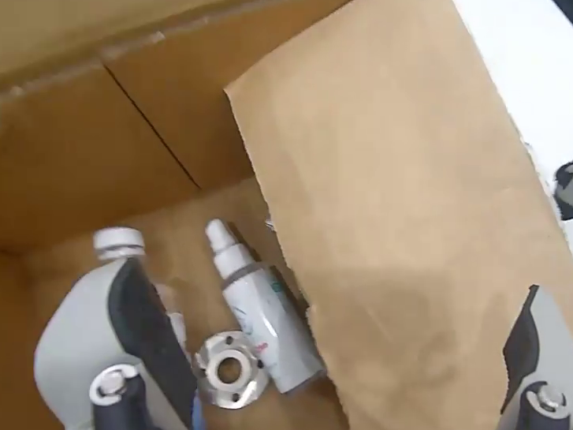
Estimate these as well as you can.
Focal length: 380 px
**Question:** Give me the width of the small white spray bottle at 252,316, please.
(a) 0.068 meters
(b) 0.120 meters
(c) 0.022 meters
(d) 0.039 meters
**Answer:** d

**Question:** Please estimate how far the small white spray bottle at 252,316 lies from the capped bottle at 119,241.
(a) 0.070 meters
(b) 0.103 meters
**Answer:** b

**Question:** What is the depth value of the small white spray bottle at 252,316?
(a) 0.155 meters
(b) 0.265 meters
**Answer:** b

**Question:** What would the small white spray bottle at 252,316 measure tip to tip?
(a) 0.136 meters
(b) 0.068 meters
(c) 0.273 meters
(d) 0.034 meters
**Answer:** a

